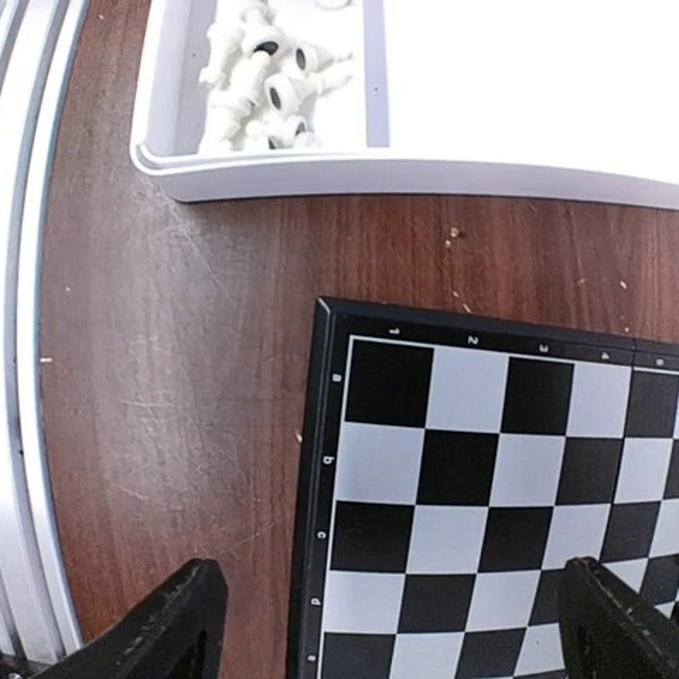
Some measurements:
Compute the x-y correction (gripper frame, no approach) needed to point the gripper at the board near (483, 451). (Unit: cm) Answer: Shift 3.8 cm right and 3.1 cm down.
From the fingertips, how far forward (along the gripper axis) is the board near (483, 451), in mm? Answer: 90 mm forward.
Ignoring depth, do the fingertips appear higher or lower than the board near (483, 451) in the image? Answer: The fingertips are lower in the image.
